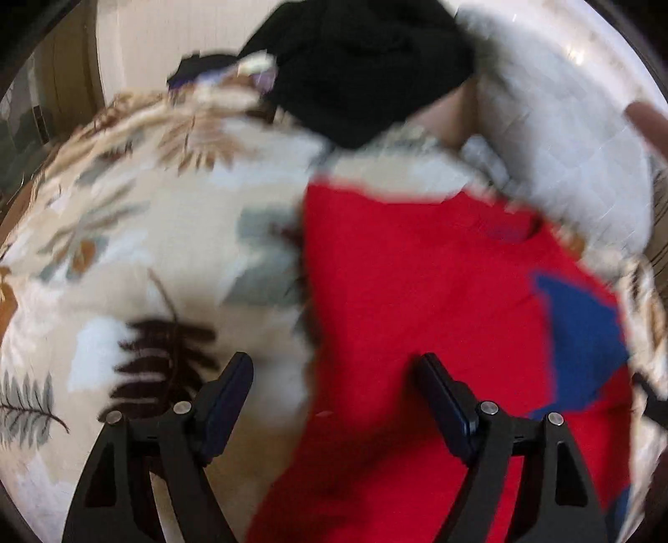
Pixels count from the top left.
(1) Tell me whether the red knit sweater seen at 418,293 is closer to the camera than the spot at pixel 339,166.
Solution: Yes.
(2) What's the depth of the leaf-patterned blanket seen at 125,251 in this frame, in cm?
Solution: 14.0 centimetres.
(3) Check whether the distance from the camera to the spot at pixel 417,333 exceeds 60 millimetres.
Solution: Yes.
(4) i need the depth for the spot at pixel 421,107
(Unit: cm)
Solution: 31.0 centimetres.
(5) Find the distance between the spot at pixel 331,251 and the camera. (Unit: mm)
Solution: 144 millimetres.
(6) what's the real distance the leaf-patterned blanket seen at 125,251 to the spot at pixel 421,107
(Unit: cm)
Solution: 41.9 centimetres.
